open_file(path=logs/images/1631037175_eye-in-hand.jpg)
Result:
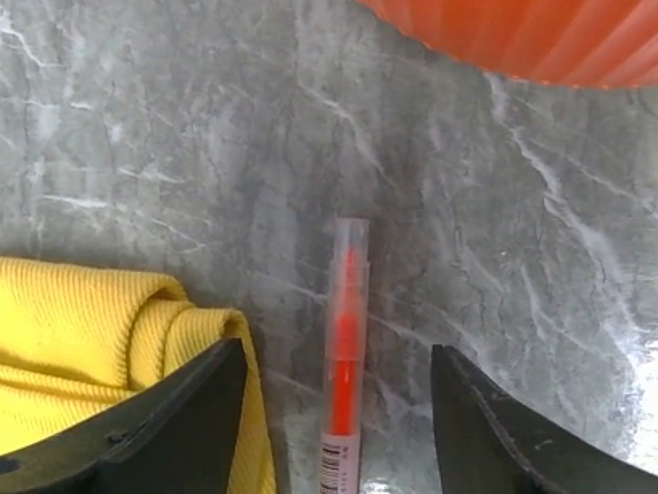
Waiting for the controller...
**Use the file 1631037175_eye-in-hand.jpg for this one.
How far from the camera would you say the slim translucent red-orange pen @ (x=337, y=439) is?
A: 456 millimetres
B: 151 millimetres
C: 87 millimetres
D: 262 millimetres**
B: 151 millimetres

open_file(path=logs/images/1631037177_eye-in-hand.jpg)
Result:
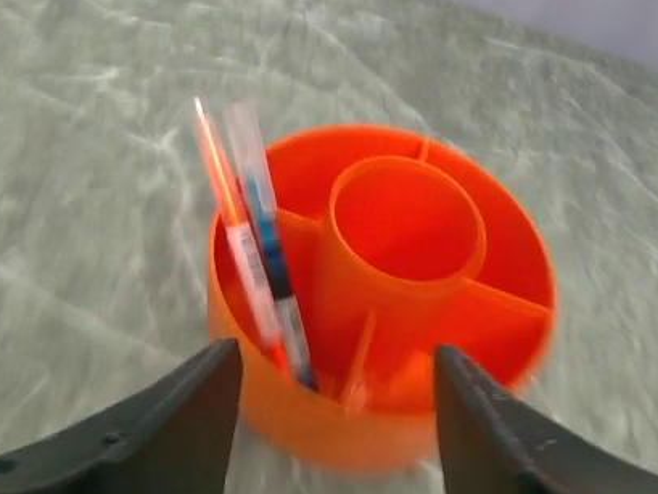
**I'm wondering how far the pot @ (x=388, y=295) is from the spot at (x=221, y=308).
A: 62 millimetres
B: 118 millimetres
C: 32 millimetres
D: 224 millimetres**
A: 62 millimetres

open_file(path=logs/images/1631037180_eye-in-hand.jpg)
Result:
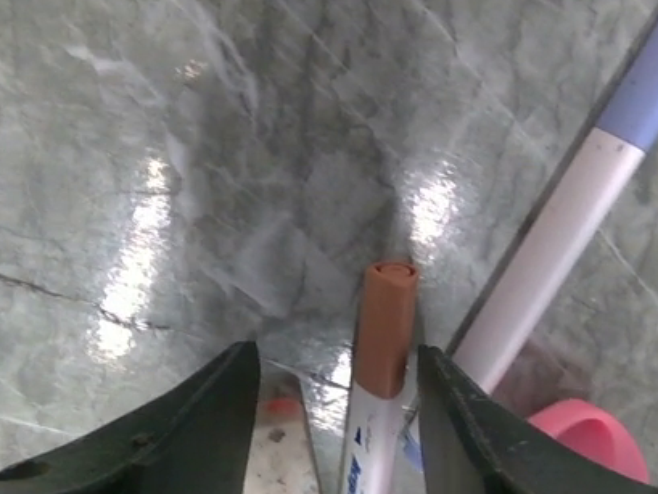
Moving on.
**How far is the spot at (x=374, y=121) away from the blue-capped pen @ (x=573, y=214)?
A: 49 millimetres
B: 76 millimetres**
A: 49 millimetres

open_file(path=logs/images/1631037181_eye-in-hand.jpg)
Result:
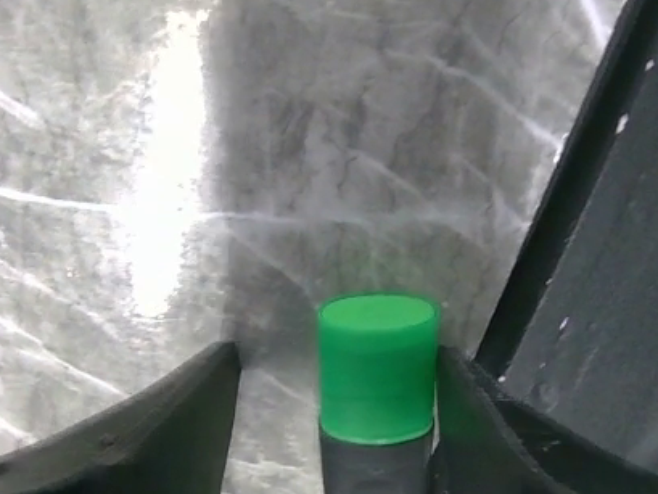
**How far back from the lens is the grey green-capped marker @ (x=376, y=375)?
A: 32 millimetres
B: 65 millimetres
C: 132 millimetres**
C: 132 millimetres

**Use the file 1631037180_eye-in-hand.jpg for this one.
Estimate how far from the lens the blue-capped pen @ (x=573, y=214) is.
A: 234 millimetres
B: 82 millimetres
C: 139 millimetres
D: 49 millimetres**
C: 139 millimetres

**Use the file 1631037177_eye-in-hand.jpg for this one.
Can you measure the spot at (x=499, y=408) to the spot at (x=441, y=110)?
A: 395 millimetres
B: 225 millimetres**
A: 395 millimetres

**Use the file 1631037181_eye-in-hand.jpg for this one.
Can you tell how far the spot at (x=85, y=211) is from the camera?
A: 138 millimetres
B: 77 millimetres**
A: 138 millimetres

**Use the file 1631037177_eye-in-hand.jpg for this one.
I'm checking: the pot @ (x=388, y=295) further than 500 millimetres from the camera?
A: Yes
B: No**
B: No

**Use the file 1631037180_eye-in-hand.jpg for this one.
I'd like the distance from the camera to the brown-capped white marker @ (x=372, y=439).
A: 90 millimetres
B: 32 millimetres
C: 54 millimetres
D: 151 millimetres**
D: 151 millimetres

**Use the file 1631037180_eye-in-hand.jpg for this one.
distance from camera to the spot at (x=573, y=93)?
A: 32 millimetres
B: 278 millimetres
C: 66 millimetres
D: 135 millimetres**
D: 135 millimetres

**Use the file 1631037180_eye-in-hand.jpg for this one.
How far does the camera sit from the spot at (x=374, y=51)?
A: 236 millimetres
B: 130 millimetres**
B: 130 millimetres

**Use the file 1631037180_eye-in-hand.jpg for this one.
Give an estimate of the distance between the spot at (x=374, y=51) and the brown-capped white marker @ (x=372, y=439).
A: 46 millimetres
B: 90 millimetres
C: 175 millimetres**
B: 90 millimetres

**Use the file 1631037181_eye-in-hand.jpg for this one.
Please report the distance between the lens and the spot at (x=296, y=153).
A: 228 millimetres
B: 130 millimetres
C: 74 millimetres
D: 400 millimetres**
B: 130 millimetres

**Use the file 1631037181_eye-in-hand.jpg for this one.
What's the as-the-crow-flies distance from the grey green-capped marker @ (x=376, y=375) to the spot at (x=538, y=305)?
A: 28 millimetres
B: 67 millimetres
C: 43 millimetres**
C: 43 millimetres

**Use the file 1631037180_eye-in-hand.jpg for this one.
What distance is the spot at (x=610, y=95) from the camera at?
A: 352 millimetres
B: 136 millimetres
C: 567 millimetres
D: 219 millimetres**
B: 136 millimetres

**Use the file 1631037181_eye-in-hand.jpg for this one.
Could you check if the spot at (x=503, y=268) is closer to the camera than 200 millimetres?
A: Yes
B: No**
A: Yes

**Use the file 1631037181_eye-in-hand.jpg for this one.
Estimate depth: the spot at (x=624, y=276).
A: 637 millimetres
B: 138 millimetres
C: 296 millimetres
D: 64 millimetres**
B: 138 millimetres

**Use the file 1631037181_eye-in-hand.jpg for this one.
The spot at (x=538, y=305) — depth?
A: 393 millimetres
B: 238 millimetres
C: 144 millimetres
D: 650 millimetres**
C: 144 millimetres

